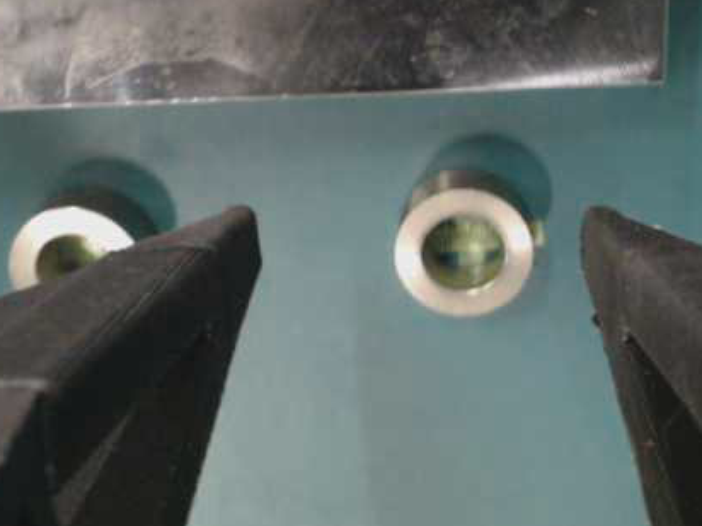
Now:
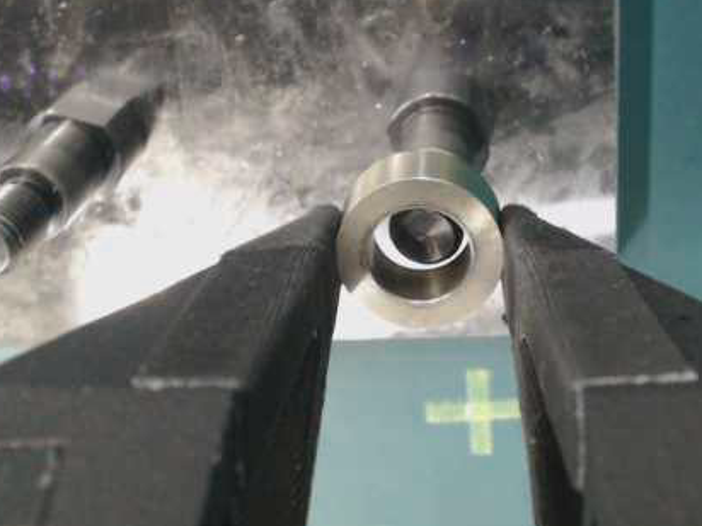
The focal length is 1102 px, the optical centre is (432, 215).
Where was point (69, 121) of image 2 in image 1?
out of view
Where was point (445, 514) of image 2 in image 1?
[427, 384]
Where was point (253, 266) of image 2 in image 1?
on the gripper
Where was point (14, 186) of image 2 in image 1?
out of view
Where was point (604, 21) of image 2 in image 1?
out of view
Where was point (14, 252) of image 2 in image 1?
out of view
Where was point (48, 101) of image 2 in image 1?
out of view
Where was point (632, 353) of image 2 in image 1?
on the gripper
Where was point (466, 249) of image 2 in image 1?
moved
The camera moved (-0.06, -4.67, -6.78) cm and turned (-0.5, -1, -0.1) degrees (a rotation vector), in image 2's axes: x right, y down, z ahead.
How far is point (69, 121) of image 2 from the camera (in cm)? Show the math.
Match in image 1: out of view, so can't triangulate
Estimated depth: about 20.3 cm
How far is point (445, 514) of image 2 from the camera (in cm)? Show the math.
Match in image 1: (427, 384)
Lens distortion: small
Corrected for the turn = (427, 384) rotated by (0.5, 1, 0.1) degrees = (446, 374)
Parallax in y = 374 - 514 = -140 px
Pixels from centre = 374 - 215 = 159 px
Depth = (focal length * move down - pixels from centre * move ahead) / parallax = (1102 * (-4.67) - 159 * (-6.78)) / (-140) = (-5146.34 - (-1078.02)) / (-140) = -4068.32 / (-140) = 29.1 cm
